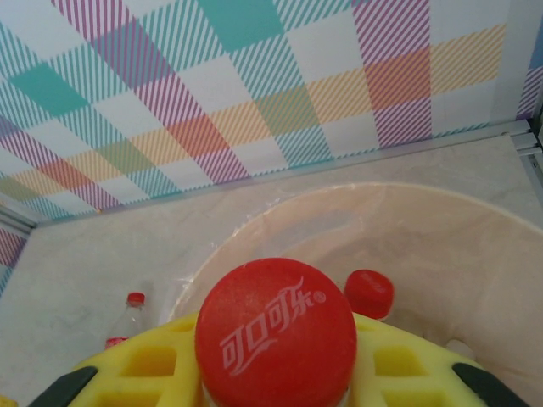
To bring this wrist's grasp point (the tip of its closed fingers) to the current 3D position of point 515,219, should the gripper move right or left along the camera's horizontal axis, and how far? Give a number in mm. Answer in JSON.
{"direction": "right", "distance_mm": 132}

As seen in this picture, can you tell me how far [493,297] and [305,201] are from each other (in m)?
0.143

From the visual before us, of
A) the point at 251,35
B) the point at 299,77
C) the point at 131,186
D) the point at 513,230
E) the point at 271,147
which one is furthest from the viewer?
the point at 131,186

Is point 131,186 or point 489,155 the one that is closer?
point 489,155

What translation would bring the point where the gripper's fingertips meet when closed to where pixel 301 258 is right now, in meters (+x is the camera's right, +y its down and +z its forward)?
(0.027, 0.009, 0.183)

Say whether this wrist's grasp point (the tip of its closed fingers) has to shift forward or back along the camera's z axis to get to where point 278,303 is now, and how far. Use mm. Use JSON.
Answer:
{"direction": "back", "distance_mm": 30}

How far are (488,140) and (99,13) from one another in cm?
59.2

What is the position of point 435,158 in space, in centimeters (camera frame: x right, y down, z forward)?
(27.5, -7.5, 54.2)

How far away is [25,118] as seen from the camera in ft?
1.937

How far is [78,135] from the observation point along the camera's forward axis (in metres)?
0.623

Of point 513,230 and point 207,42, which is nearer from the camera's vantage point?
point 513,230

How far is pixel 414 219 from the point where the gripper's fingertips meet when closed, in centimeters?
16.7

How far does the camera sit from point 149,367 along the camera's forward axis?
0.067 meters

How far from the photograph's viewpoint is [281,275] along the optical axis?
0.068m

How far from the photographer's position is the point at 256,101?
1.760 ft

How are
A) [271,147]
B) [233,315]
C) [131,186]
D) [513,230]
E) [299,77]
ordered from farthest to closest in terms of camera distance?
[131,186]
[271,147]
[299,77]
[513,230]
[233,315]

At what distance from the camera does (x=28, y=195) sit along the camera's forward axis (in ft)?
2.663

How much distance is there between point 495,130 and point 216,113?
45.8cm

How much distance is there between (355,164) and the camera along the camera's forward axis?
0.600m

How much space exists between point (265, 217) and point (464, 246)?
0.439 ft

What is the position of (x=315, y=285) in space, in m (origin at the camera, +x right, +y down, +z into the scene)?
(0.009, 0.016, 0.066)

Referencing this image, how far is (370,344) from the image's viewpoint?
0.070 meters

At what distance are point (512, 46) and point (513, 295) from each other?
1.282 feet

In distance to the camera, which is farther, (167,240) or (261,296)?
(167,240)

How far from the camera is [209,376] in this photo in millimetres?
60

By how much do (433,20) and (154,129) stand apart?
0.462 m

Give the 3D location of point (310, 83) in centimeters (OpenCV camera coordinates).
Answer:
(6.4, -18.3, 50.3)
